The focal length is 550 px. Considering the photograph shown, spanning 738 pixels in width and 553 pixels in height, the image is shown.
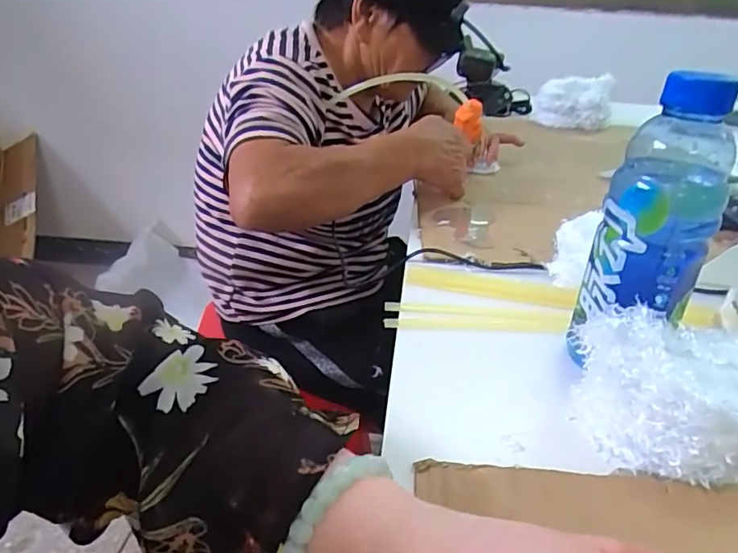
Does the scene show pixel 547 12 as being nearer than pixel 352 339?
No

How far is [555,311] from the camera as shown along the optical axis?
493mm

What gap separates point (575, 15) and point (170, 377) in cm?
230.5

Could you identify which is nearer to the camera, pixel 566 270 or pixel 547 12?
pixel 566 270

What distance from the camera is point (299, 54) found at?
2.483ft

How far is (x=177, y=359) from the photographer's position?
0.269 metres

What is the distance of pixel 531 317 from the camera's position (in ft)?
1.588

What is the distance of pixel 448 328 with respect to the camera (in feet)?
1.539

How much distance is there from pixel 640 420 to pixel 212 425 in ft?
0.803

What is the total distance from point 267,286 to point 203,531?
23.01 inches

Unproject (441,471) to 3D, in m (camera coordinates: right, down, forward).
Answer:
(0.042, 0.114, 0.317)

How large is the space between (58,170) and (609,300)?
2211mm

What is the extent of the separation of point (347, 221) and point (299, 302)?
0.464 feet

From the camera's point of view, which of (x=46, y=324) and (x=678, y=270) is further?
(x=678, y=270)

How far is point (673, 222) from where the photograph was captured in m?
0.348

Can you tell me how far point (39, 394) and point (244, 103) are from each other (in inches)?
20.63

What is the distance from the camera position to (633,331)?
354 mm

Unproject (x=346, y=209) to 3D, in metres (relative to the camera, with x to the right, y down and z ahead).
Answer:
(-0.025, -0.076, 0.631)

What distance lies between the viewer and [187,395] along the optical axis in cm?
26.5

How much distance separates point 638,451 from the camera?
32.5 cm

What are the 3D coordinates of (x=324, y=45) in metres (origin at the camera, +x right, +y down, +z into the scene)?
(-0.066, -0.346, 0.846)

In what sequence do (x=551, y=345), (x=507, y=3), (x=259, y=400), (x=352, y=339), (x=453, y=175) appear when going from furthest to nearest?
(x=507, y=3) > (x=352, y=339) > (x=453, y=175) > (x=551, y=345) > (x=259, y=400)

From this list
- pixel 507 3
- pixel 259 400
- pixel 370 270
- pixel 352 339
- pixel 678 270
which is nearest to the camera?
pixel 259 400
